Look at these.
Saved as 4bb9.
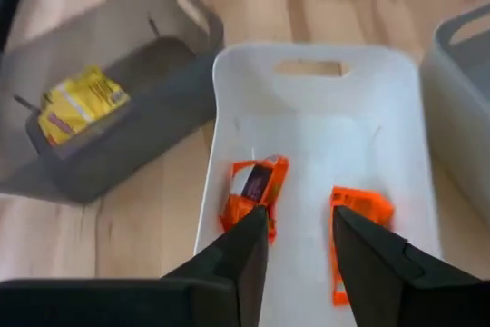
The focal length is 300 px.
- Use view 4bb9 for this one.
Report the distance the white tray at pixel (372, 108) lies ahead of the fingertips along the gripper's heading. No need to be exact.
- 16cm
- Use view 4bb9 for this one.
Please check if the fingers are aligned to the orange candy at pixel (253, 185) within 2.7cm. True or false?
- False
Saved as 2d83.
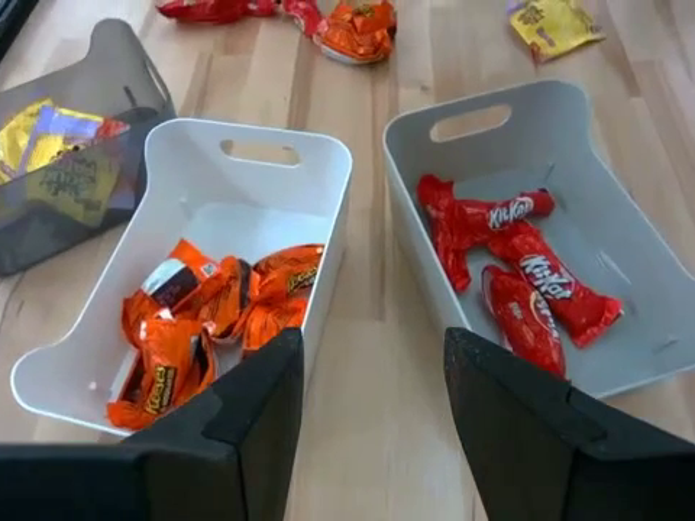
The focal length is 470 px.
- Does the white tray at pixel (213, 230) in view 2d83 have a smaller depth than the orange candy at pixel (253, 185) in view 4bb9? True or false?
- False
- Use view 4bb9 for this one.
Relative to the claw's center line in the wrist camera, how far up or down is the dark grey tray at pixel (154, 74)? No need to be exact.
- 4cm up
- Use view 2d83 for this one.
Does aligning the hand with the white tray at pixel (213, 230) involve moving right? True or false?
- False
